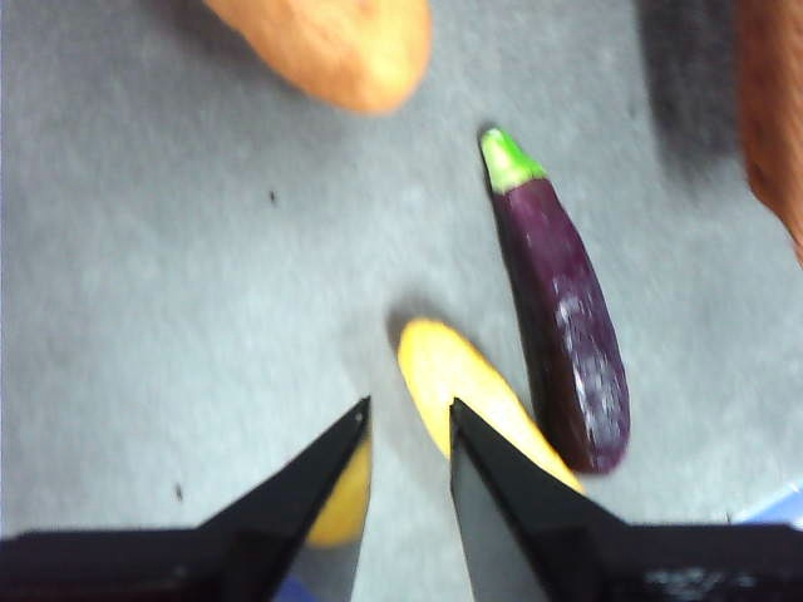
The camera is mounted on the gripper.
Measuring x from the photo's centre, increasing to the left, is the eggplant's horizontal error negative or positive? negative
Would it be a mistake to describe the eggplant as being to the left of the potato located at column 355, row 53 in this photo? yes
With y measured upward from the image's bottom edge, is the y of the eggplant less than the y of the potato? yes
